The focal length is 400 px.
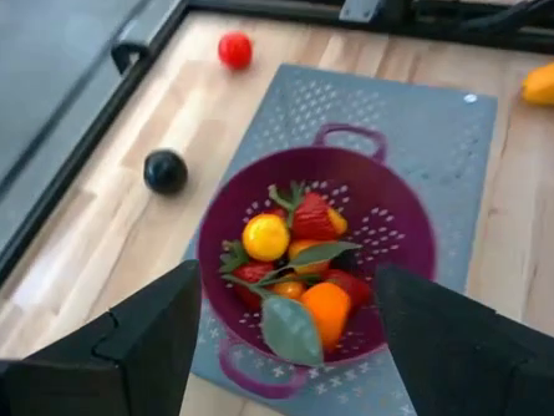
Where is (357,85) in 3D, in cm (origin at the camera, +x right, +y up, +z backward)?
(8.3, 12.6, -42.0)

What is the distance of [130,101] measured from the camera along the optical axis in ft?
2.082

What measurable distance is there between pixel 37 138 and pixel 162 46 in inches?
57.91

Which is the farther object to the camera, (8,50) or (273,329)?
(8,50)

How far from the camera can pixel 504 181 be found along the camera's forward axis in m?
0.499

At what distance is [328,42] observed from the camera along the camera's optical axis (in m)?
0.651

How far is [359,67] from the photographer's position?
617mm

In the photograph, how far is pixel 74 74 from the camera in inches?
80.24

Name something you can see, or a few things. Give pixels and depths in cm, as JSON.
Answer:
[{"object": "colander", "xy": [397, 229], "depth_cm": 28.9}]

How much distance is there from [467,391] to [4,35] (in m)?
2.944

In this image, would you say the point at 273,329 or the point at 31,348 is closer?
the point at 273,329

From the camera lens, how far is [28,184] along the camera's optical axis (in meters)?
1.688

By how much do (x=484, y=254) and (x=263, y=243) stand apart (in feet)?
0.992

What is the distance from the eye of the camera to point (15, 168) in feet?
5.690

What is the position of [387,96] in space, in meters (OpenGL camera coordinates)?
(0.110, 0.111, -0.408)

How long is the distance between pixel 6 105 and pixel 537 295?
92.17 inches

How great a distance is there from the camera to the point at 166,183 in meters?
0.506

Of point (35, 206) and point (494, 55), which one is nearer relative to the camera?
point (35, 206)
